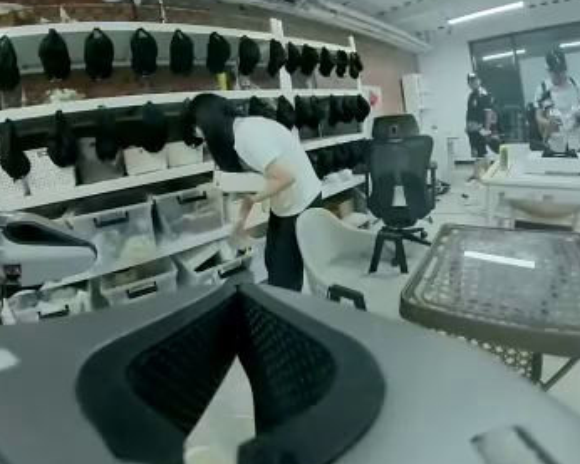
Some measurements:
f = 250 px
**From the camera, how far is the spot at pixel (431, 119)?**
approximately 4405 mm

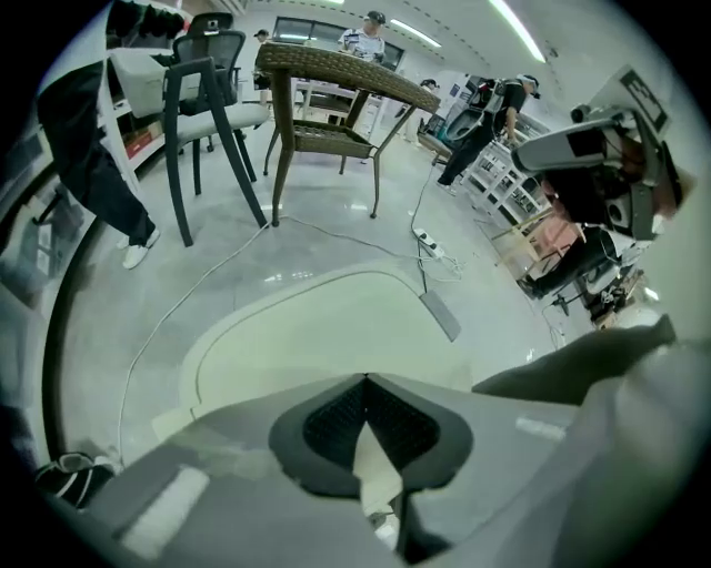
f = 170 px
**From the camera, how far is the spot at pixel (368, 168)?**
approximately 1316 mm

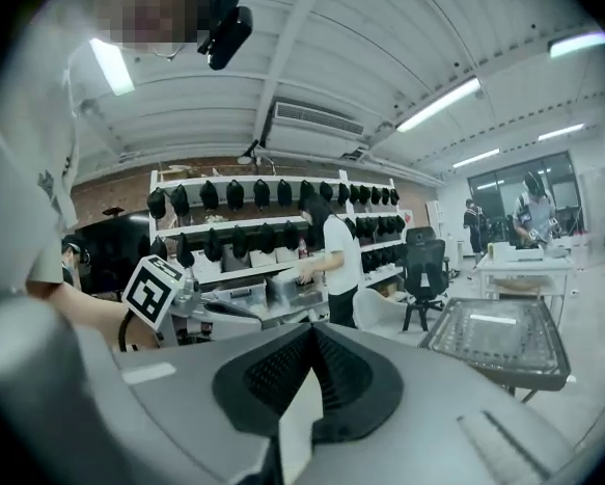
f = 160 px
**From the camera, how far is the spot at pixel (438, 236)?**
approximately 3332 mm

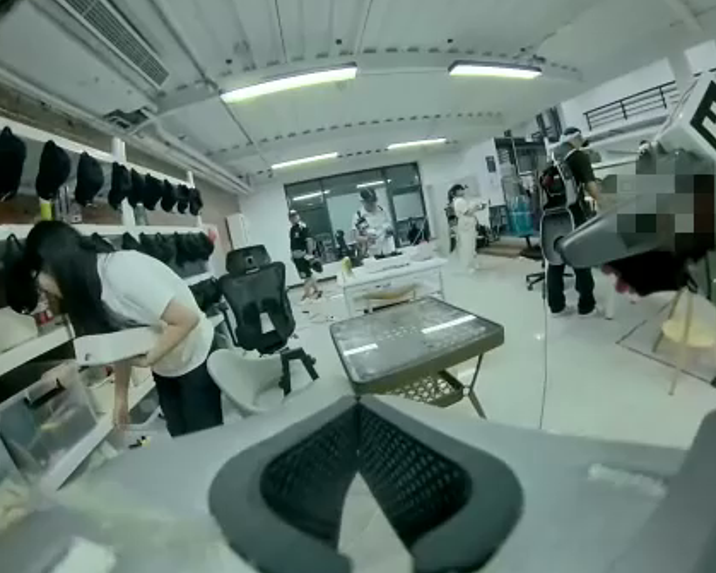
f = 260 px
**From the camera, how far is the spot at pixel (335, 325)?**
approximately 1375 mm

